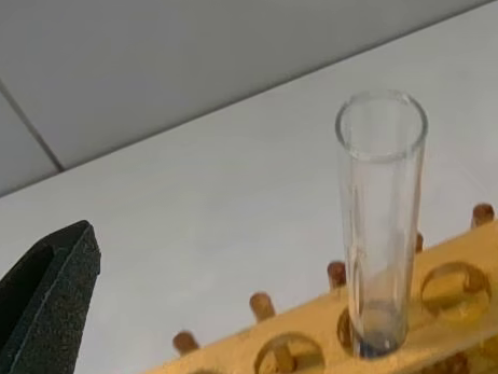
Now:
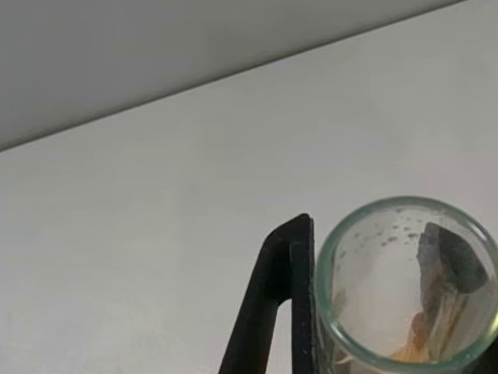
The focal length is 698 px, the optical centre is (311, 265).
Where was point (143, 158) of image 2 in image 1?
[193, 162]
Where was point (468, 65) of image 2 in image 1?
[451, 69]
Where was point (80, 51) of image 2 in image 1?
[140, 78]
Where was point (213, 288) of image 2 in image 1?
[255, 255]
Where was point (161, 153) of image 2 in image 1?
[206, 156]
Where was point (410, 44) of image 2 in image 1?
[403, 57]
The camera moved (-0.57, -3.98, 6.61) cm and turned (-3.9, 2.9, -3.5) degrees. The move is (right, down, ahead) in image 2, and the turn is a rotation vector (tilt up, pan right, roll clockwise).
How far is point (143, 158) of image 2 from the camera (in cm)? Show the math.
Match in image 1: (193, 162)
Lens distortion: small
With the camera's turn undone = (193, 162) rotated by (3.9, -2.9, 3.5) degrees = (163, 103)
Parallax in y = 103 - 158 = -55 px
Pixels from centre = 103 - 265 = -162 px
Depth = (focal length * move down - pixels from centre * move ahead) / parallax = (698 * (-3.98) - (-162) * 6.61) / (-55) = (-2778.04 - (-1070.82)) / (-55) = -1707.22 / (-55) = 31.0 cm
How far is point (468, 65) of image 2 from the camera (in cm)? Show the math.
Match in image 1: (451, 69)
Lens distortion: small
With the camera's turn undone = (451, 69) rotated by (3.9, -2.9, 3.5) degrees = (430, 27)
Parallax in x = 430 - 468 = -38 px
Pixels from centre = 430 - 311 = 119 px
Depth = (focal length * move right - pixels from centre * move ahead) / parallax = (698 * (-0.57) - 119 * 6.61) / (-38) = (-397.86 - 786.59) / (-38) = -1184.45 / (-38) = 31.2 cm
